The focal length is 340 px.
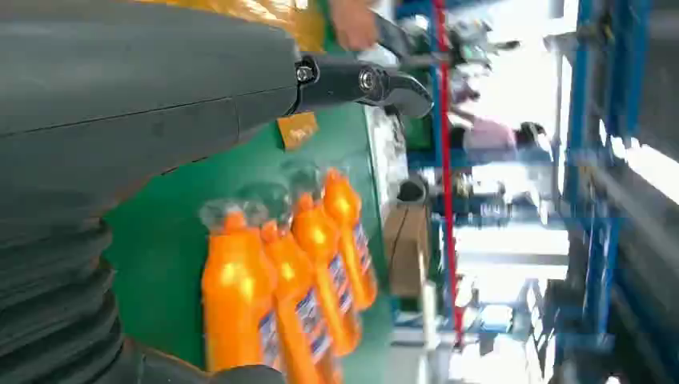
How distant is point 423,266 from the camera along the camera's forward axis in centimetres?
95.2

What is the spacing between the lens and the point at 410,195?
104.4 centimetres

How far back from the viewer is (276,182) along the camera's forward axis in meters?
0.462

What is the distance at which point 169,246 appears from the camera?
30.0 centimetres

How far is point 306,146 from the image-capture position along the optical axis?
544 millimetres

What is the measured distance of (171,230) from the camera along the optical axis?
30.3cm

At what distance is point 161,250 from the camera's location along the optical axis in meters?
0.291

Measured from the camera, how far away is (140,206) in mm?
274
